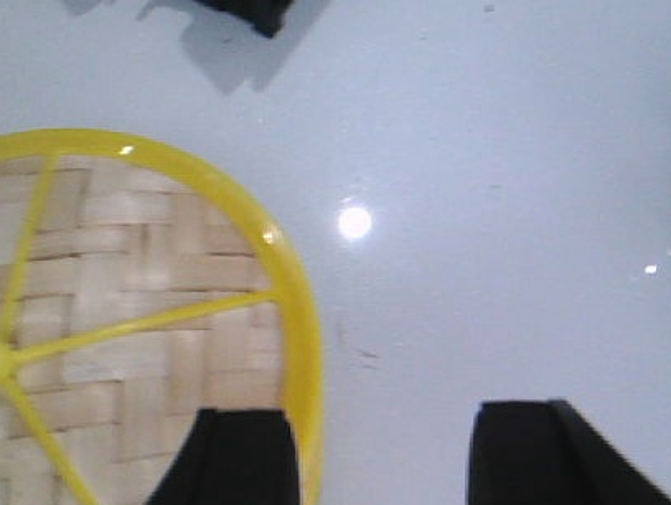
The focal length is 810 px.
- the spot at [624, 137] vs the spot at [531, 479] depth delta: 420 millimetres
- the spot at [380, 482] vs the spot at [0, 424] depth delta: 142 millimetres
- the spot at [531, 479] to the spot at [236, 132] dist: 436 millimetres
